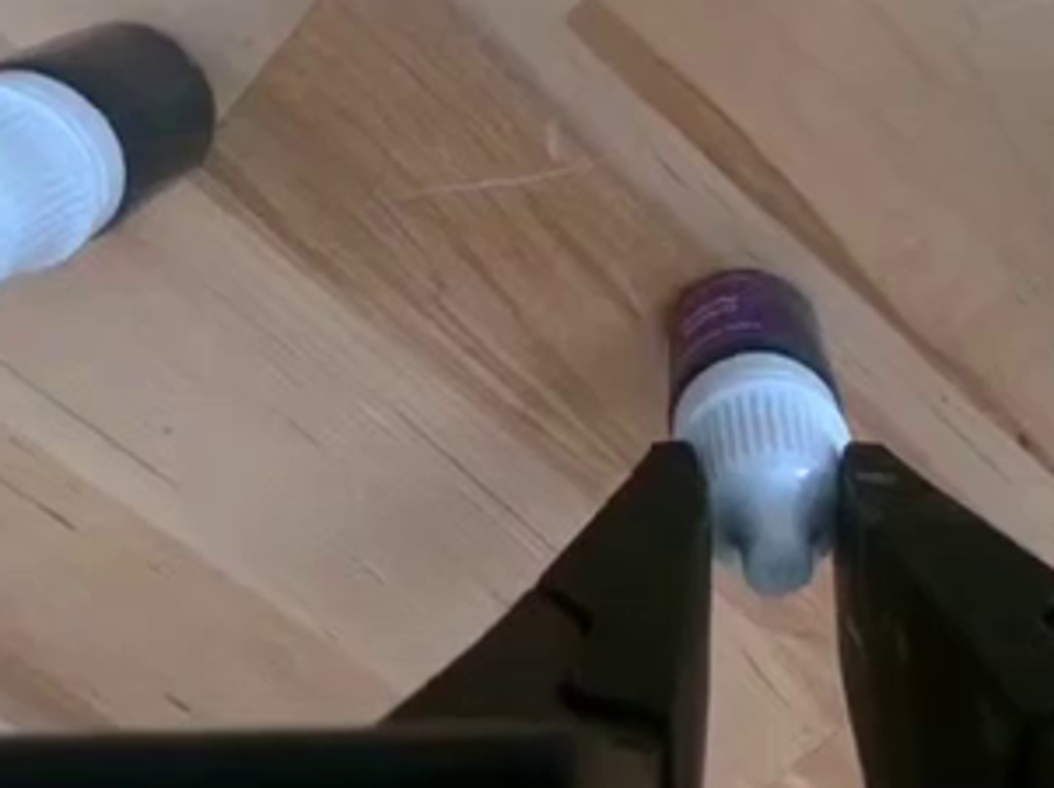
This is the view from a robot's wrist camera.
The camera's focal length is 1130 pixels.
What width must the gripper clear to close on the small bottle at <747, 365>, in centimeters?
1.5 cm
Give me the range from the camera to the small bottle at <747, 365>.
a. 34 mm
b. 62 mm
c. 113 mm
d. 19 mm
c
